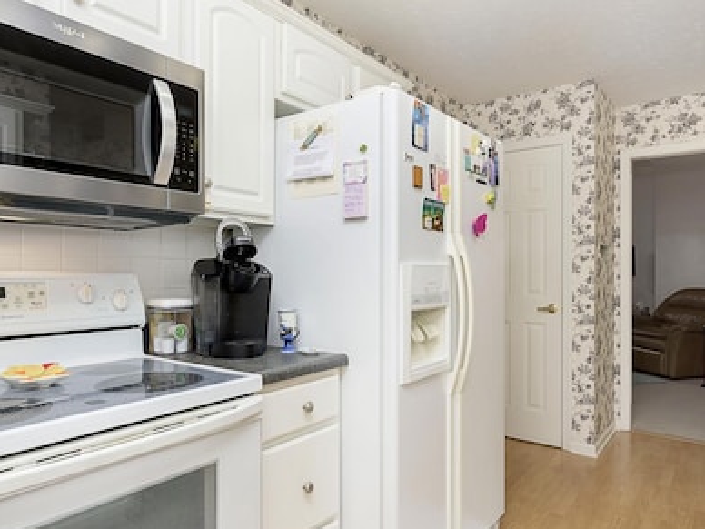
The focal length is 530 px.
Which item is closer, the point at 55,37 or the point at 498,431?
the point at 55,37

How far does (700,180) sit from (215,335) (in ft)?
24.5

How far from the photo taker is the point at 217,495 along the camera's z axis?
1.28 m

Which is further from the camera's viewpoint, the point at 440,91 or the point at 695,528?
the point at 440,91

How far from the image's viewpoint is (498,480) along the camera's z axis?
7.60ft

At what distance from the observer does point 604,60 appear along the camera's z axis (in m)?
3.07

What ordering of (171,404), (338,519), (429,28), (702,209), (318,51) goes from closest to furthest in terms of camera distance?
(171,404), (338,519), (318,51), (429,28), (702,209)

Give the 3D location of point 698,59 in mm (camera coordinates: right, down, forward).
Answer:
(1983, -1180, 3027)

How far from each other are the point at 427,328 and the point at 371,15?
159 centimetres

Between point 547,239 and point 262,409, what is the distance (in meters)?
2.77

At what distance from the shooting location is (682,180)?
23.4 feet

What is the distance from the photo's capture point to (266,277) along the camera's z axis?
1.73 m

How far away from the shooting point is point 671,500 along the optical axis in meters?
2.70

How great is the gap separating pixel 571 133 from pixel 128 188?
3.02 meters

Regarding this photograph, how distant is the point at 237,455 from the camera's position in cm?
132

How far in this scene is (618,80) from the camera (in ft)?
11.1

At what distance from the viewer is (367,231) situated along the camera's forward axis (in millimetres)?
1647

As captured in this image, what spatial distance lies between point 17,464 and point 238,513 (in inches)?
23.1

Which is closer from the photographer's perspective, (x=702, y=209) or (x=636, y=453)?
(x=636, y=453)

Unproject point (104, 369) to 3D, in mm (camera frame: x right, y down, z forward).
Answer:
(-703, 297, 1484)

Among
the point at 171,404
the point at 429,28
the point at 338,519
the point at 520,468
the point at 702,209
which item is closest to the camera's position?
the point at 171,404

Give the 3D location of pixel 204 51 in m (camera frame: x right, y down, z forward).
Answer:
(-0.47, -0.67, 1.64)

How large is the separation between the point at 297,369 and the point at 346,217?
509 millimetres
